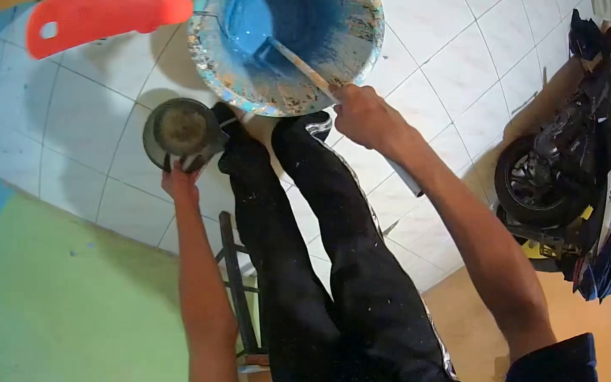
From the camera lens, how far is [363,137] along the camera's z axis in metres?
0.278

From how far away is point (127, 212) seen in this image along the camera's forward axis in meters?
0.824

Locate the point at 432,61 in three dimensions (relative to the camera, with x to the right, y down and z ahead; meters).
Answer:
(0.403, -0.427, 0.701)

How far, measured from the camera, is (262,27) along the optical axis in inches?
22.10

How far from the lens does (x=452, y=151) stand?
1000mm

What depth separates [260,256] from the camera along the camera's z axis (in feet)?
1.409

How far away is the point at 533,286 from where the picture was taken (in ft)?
0.564

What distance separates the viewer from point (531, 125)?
1.040m

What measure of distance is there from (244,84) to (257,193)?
0.215 metres

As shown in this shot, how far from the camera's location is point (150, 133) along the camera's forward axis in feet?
1.588

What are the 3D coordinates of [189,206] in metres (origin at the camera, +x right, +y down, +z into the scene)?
(-0.205, 0.023, 0.433)

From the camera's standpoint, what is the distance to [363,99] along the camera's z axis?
285 millimetres

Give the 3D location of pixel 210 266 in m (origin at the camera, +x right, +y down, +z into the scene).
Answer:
(-0.146, 0.113, 0.373)
